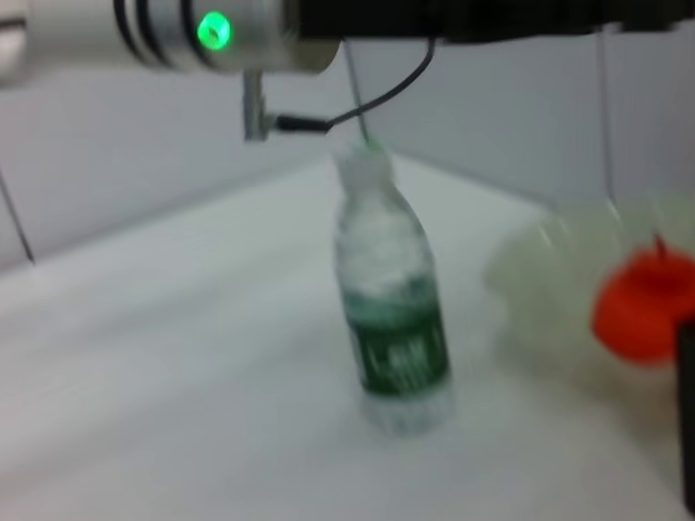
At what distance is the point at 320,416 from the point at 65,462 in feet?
0.554

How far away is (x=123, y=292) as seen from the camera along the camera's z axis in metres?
0.823

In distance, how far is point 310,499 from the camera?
0.516 meters

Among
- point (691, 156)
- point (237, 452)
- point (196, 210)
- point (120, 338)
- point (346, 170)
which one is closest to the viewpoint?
point (346, 170)

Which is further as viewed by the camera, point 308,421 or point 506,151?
point 506,151

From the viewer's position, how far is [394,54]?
0.952 metres

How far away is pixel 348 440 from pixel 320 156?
55.9 centimetres

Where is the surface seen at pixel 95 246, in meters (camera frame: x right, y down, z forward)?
(-0.259, -0.015, 0.940)

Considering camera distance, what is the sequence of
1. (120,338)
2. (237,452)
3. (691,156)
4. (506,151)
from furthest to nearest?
(506,151) > (120,338) > (691,156) > (237,452)

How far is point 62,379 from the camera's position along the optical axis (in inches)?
27.53

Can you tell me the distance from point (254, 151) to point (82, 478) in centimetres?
51.8

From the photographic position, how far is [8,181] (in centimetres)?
90.3

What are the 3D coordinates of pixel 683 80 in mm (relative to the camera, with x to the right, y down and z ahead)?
(239, -128, 634)

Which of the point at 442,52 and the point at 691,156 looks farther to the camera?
the point at 442,52

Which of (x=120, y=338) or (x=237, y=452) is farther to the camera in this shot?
(x=120, y=338)

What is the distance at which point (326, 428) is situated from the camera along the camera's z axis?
577 millimetres

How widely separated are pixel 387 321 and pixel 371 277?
0.029 meters

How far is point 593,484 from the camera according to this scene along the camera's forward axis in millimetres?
483

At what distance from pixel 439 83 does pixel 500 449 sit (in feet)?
1.552

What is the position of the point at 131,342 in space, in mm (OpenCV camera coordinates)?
(-174, 66, 733)

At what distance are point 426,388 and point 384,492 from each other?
67 mm

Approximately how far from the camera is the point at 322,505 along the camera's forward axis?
510 mm

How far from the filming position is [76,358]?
72.6 cm
